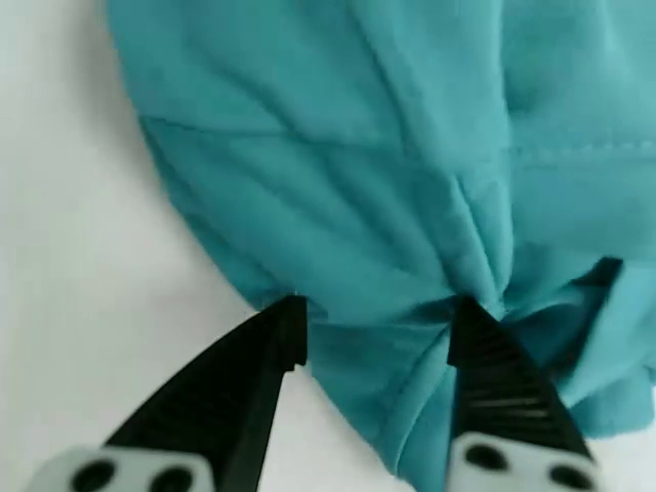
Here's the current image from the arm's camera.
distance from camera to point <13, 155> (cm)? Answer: 16.4
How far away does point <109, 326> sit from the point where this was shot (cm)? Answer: 17.0
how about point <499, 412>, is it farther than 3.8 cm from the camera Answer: yes
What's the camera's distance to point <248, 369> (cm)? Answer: 10.0
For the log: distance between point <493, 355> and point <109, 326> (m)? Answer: 0.134
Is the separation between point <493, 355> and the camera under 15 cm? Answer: yes
